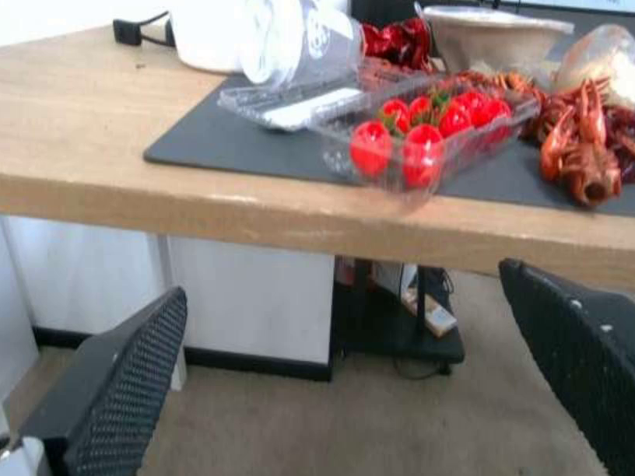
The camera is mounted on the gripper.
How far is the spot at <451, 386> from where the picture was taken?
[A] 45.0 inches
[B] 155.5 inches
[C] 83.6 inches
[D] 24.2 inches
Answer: [A] 45.0 inches
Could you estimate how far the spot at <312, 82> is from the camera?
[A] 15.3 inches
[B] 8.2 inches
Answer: [A] 15.3 inches
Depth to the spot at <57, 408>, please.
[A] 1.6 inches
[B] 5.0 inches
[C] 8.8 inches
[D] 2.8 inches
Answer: [D] 2.8 inches
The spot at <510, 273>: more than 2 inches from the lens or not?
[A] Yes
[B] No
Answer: [A] Yes
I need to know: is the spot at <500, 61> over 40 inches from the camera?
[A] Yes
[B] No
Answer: [B] No
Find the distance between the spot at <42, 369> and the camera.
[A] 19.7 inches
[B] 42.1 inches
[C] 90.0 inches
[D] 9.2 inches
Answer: [B] 42.1 inches
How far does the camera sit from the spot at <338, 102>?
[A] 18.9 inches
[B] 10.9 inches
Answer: [B] 10.9 inches
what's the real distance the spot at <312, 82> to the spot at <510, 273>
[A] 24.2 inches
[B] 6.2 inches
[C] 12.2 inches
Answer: [C] 12.2 inches
